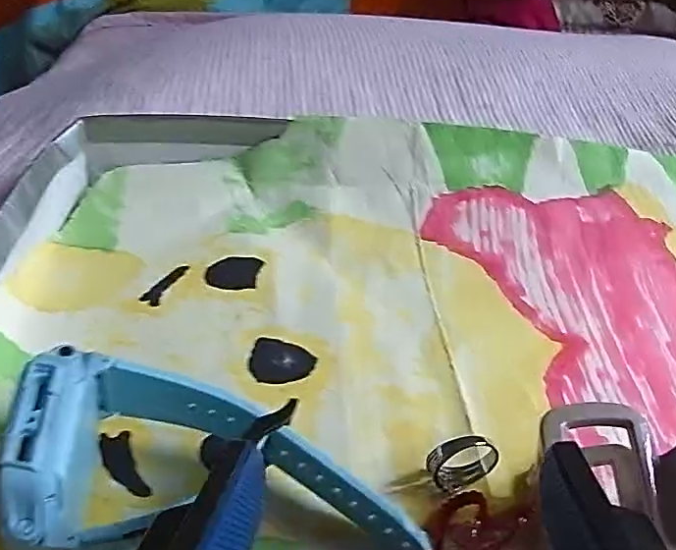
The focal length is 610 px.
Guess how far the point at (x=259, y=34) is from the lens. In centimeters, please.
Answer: Around 42.4 centimeters
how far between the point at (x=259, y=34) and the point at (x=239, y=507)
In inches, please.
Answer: Around 15.5 inches
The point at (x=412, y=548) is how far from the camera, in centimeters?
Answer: Around 14.3 centimeters
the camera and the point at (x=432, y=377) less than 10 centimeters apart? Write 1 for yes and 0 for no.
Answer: 0
